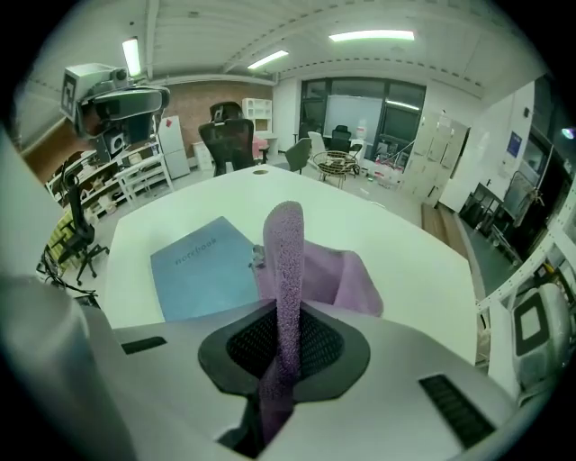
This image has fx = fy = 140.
In this image, the spot at pixel (238, 166) is behind the spot at pixel (172, 212) by roughly 0.9 m.
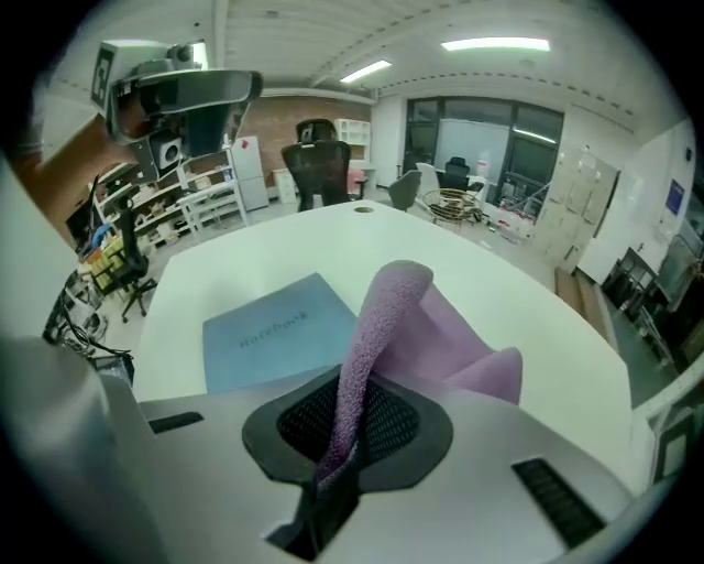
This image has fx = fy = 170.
In this image, the spot at pixel (395, 251) is behind the spot at pixel (360, 382) by roughly 0.2 m.
